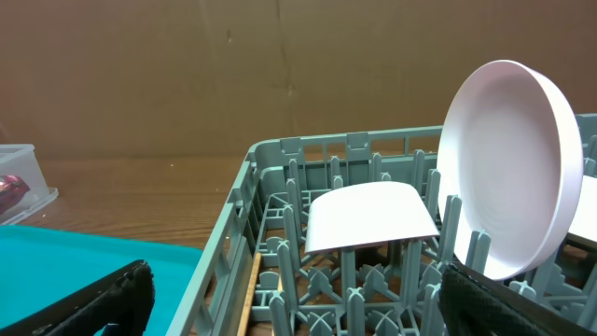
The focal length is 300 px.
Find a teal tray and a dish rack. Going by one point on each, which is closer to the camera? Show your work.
Teal tray: pixel (52, 260), depth ≈ 40.0 cm
Dish rack: pixel (357, 301), depth ≈ 19.4 cm
Comparison: 19.4 < 40.0
Answer: dish rack
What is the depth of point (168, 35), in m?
0.587
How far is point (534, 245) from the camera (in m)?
0.215
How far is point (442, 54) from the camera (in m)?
0.517
